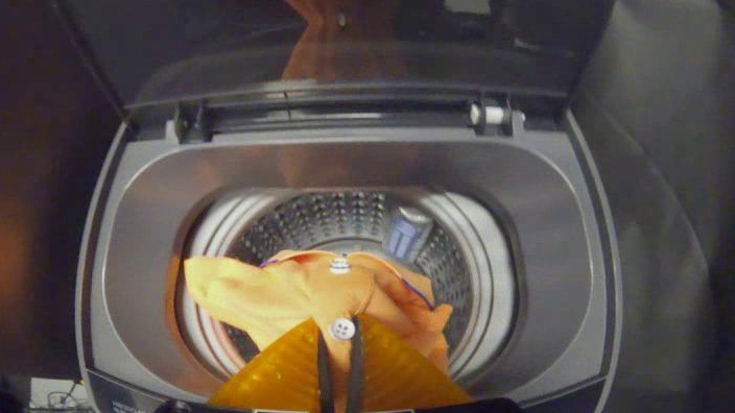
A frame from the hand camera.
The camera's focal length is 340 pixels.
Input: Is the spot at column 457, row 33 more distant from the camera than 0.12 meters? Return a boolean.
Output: true
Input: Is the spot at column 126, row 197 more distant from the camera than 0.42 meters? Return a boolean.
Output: false
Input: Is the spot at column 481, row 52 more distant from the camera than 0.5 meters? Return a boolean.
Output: false
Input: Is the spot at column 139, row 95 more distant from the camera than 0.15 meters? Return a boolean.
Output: true
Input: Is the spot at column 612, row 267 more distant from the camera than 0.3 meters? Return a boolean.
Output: false
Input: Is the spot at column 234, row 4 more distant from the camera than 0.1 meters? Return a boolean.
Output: true
